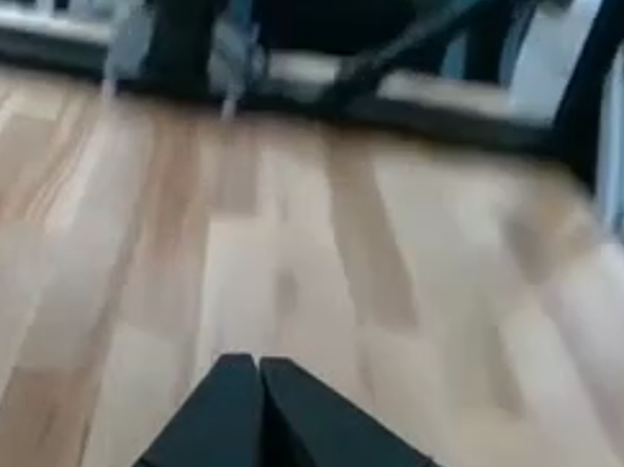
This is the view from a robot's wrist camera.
[request] What's the camera depth reading for point (368, 260)?
[reply] 50.8 centimetres
[request] depth of point (68, 139)
[reply] 56.7 centimetres
[request] What distance separates point (70, 60) from point (68, 139)?
[reply] 14.6 centimetres
[request] Checking: how far is point (365, 219) from my camera right now?
[reply] 55.0 centimetres
[request] the depth at point (353, 160)?
[reply] 62.2 centimetres
